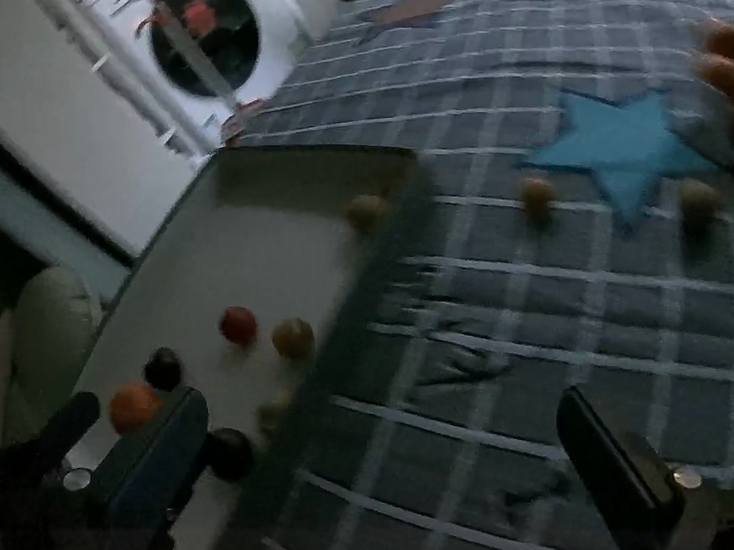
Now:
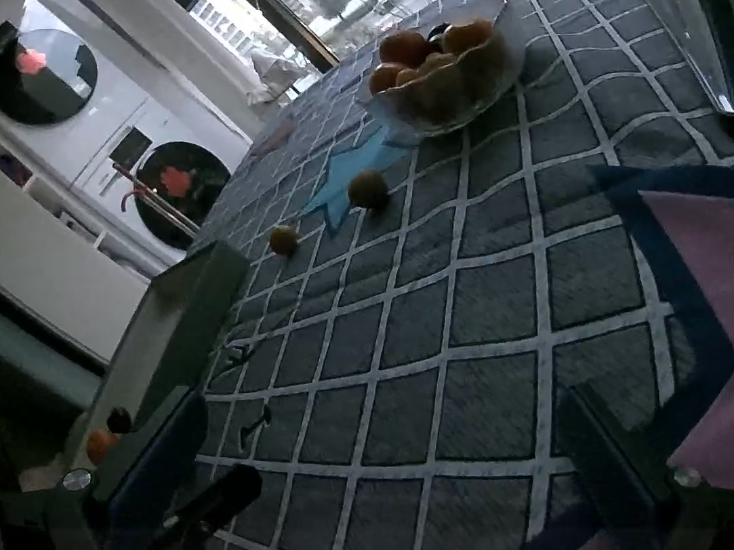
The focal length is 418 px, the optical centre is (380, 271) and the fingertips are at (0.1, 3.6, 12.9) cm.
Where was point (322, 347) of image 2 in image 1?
[650, 413]
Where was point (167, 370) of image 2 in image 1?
[334, 340]
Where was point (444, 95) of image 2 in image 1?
out of view
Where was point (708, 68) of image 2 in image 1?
out of view
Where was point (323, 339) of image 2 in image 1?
[651, 400]
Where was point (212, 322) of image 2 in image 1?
[382, 274]
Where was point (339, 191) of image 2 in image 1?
[616, 163]
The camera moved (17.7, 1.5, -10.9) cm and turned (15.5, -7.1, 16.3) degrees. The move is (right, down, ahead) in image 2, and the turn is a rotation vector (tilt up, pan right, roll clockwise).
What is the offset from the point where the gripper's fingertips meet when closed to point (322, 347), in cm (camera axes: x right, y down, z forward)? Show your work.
Same point in image 1: (650, 413)
Lens distortion: too large to triangulate
Depth by eye: about 21.7 cm
Right of the camera = (x - centre x) * depth / focal length = (322 - 380) * 21.7 / 418 = -3.0 cm
Down from the camera = (y - centre y) * depth / focal length = (347 - 271) * 21.7 / 418 = 3.9 cm
From the fingertips = (right, down, depth) - fingertips = (-3.0, 3.9, 21.7) - (0.1, 3.6, 12.9) = (-3.1, 0.3, 8.8) cm
Between the fingers? no
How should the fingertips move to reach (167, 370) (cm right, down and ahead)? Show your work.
Same point in image 1: (334, 340)
Lens distortion: too large to triangulate
Depth by eye: about 28.4 cm
Right of the camera: about -16.3 cm
Down from the camera: about 7.6 cm
From the fingertips = (right, down, depth) - fingertips = (-16.3, 7.6, 28.4) - (0.1, 3.6, 12.9) = (-16.4, 4.0, 15.5) cm
Between the fingers? no
